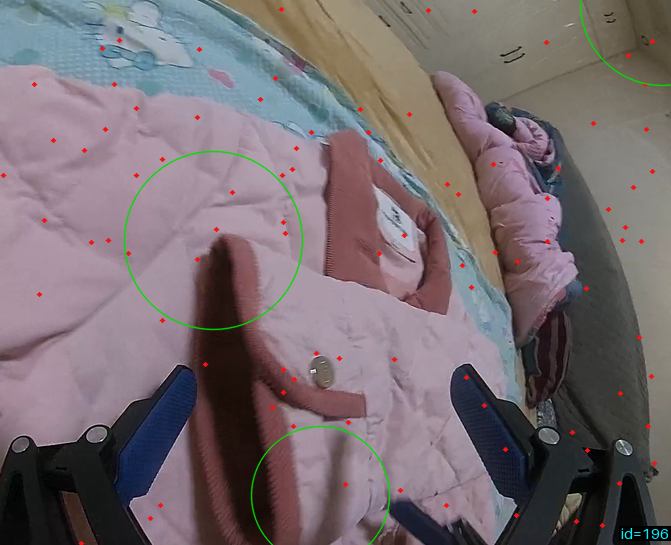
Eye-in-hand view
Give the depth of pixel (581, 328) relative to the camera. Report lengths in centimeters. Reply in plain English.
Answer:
Approximately 117.6 centimeters.
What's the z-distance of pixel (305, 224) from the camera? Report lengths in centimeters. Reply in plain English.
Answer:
21.8 centimeters or so.
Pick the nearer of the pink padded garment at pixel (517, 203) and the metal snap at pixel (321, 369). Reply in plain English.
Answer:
The metal snap sits closer.
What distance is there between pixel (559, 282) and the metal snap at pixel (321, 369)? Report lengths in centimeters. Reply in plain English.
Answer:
Close to 92.0 centimeters.
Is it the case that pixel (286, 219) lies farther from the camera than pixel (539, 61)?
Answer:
no
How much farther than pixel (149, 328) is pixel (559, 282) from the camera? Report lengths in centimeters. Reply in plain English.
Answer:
Depth difference is 64.7 centimeters.
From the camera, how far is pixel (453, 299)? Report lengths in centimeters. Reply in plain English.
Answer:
Maybe 41.3 centimeters.
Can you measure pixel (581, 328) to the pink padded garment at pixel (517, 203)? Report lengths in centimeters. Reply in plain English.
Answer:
About 78.9 centimeters apart.
